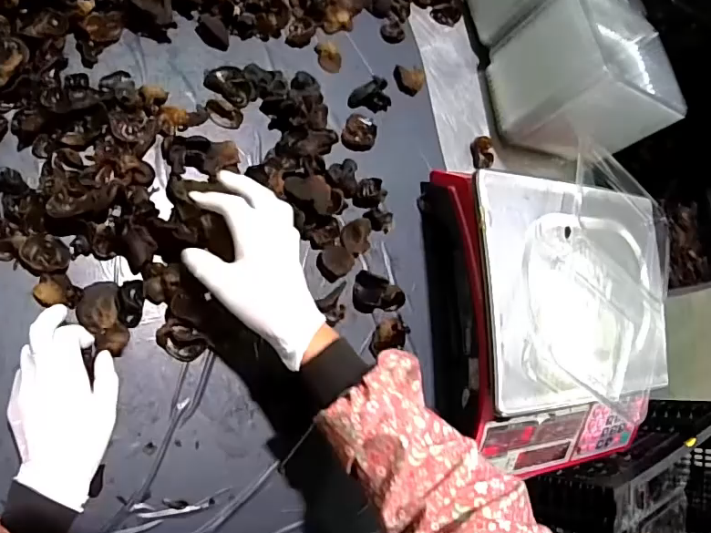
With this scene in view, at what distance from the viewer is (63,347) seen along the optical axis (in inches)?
14.67

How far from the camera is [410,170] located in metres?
0.608

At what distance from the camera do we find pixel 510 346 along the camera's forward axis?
0.495 meters

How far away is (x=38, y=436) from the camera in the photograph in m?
0.348

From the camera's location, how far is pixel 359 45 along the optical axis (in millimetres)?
610

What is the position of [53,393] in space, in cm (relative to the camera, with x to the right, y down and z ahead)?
(-21.9, 9.2, 35.8)

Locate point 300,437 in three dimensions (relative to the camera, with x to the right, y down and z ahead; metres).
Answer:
(-0.048, 0.159, 0.504)

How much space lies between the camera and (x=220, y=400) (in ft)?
1.541

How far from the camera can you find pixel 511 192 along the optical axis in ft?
1.724

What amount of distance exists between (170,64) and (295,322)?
0.294 metres

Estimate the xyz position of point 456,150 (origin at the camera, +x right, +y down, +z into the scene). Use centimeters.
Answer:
(12.3, -13.4, 63.8)

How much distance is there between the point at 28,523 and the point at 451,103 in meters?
0.618

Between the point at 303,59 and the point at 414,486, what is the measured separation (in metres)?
0.436

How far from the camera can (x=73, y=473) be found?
34.8 centimetres

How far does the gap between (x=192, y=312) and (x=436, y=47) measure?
452 mm

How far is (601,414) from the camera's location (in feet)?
1.936
